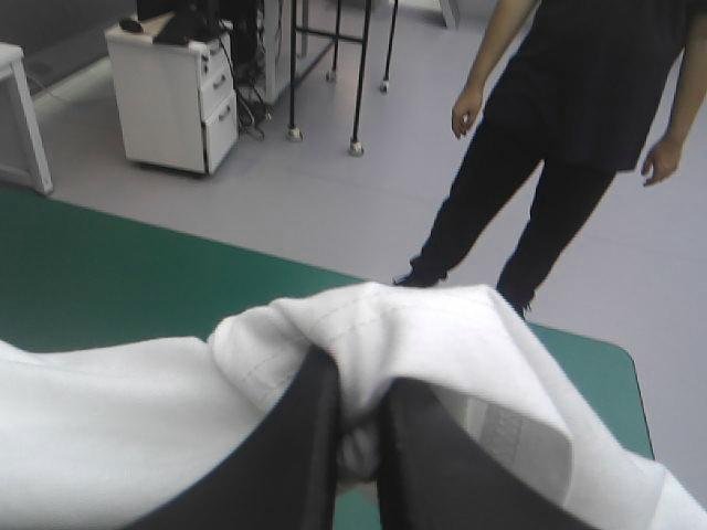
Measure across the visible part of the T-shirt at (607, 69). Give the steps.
Physical span: about 30.9 cm
Edges: (529, 33), (660, 94)
Span in pixels = sqrt((660 - 529)^2 + (94 - 33)^2) = 145 px
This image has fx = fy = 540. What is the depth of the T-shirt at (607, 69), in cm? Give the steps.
Distance = focal length * physical span / span in pixels = 540 * 30.9 / 145 = 115.1 cm
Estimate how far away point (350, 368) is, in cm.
10.3
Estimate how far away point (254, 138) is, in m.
2.854
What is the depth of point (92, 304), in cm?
77.6
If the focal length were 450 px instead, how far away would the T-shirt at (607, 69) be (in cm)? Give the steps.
Distance = focal length * physical span / span in pixels = 450 * 30.9 / 145 = 95.9 cm
